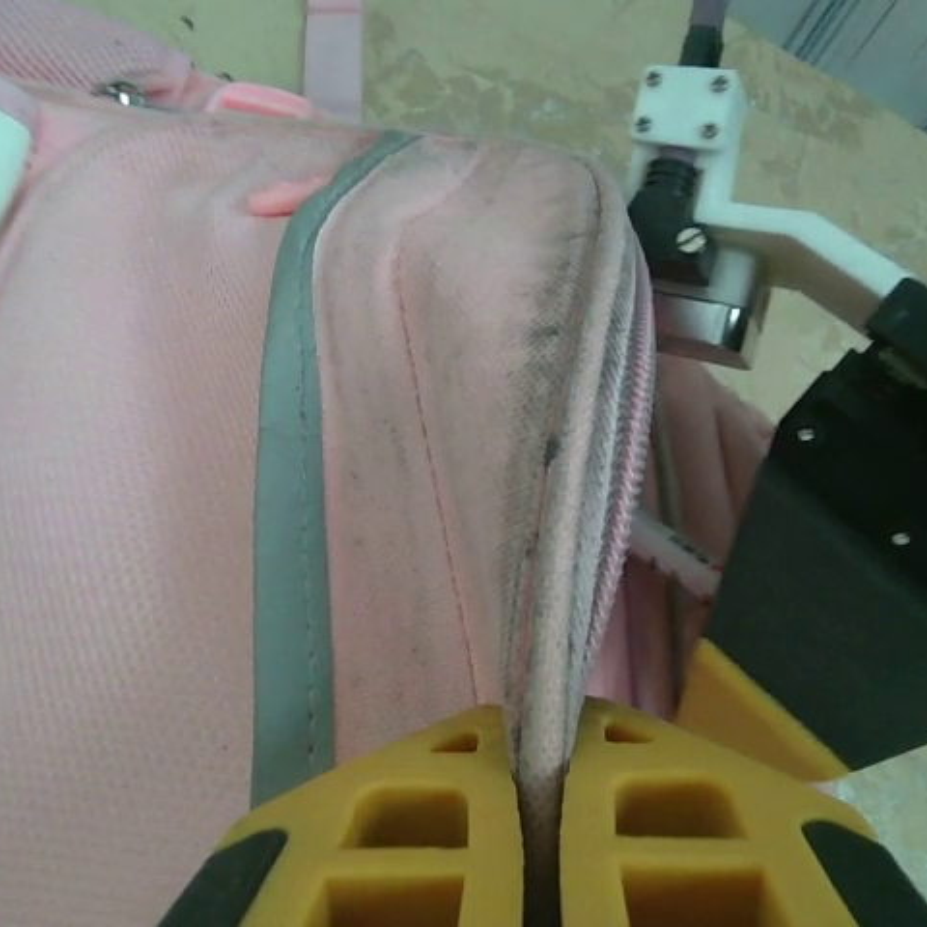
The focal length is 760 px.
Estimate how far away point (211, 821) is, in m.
0.150
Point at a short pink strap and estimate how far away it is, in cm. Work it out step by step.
Position in the image: (321, 68)
Opposite edges: (306, 61), (362, 61)
Size in the image = 362 - 306 = 56 px
Actual size ≈ 2.6 cm
Depth = focal length · actual size / size in the image = 760 · 2.6 / 56 = 35.3 cm
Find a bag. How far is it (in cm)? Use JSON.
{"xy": [155, 603], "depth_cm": 16.4}
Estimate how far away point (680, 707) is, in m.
0.158
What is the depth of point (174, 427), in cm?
18.3
